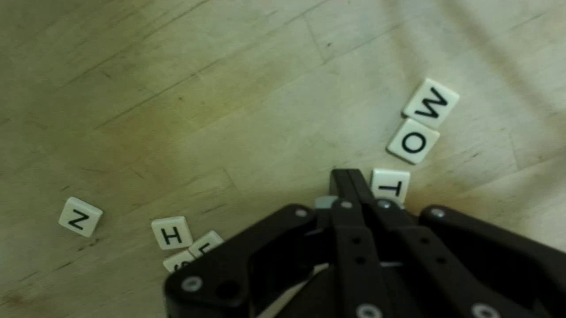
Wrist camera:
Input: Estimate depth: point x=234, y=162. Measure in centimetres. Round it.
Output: Around 17 cm
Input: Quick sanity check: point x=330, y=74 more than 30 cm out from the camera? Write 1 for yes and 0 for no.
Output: 0
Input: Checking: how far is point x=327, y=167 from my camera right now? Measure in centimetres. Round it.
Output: Around 17 cm
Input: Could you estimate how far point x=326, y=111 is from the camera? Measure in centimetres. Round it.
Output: Around 16 cm
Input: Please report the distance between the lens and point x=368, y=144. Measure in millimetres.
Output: Around 162 mm
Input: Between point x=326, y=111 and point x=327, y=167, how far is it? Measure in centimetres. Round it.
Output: Around 3 cm
